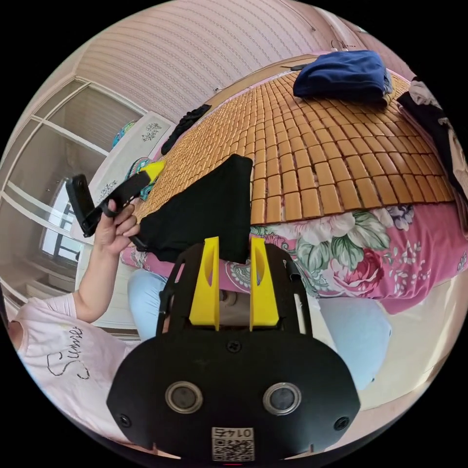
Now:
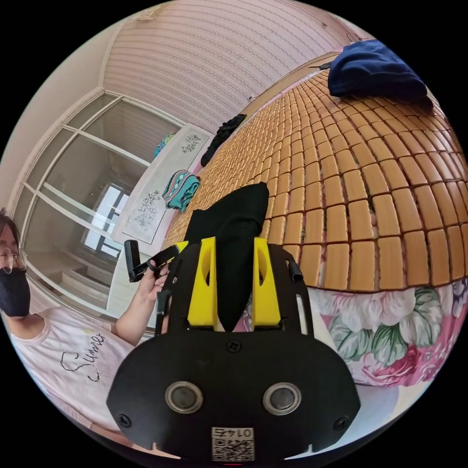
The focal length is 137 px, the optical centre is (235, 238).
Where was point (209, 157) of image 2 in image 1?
[171, 144]
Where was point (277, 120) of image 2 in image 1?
[243, 113]
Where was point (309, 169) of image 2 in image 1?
[270, 150]
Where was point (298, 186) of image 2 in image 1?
[260, 162]
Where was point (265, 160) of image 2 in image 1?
[232, 144]
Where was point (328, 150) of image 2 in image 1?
[285, 137]
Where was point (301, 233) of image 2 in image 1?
[265, 191]
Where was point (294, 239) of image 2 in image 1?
[260, 195]
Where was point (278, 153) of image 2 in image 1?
[243, 139]
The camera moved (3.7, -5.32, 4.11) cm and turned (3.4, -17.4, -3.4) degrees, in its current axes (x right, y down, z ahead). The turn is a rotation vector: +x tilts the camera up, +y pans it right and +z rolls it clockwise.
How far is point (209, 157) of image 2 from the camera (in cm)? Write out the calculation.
Match in image 1: (171, 144)
Lens distortion: too large to triangulate
Depth by eye ≈ 117.0 cm
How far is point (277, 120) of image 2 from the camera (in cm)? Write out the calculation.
Match in image 1: (243, 113)
Lens distortion: too large to triangulate
Depth by eye ≈ 34.1 cm
